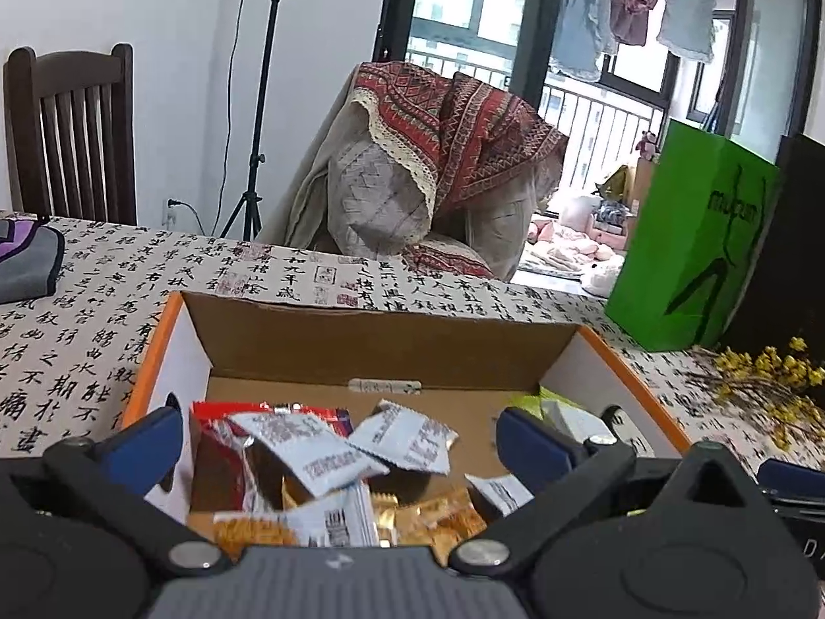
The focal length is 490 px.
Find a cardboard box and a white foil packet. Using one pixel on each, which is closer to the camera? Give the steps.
Cardboard box: at (218, 349), depth ≈ 35.2 cm
White foil packet: at (397, 435), depth ≈ 29.6 cm
Compare the depths: 29.6 < 35.2
Closer: white foil packet
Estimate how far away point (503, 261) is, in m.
1.23
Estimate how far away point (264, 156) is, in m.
1.64
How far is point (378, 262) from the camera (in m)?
0.61
